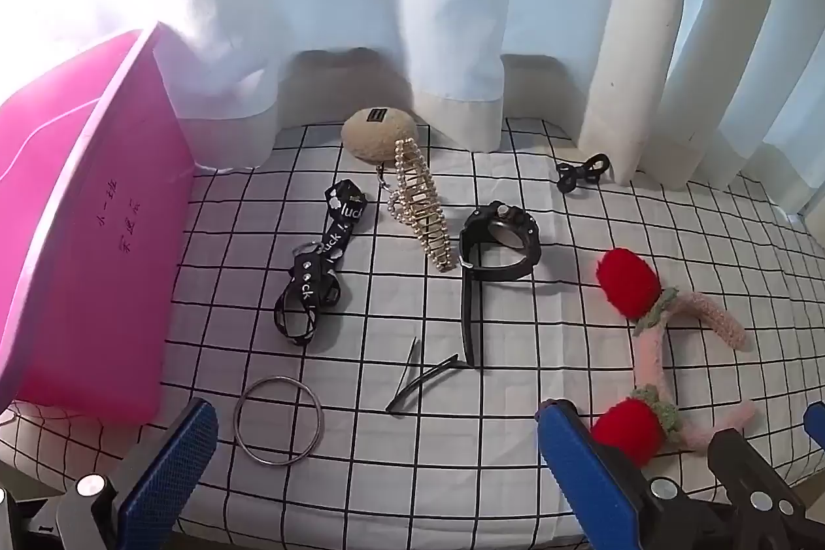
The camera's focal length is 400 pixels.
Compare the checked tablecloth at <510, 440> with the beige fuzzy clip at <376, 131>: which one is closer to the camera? the checked tablecloth
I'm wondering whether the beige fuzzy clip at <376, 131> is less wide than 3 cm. no
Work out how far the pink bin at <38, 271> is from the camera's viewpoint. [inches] 5.8 in
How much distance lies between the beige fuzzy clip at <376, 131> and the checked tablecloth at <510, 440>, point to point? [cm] 29.9 cm
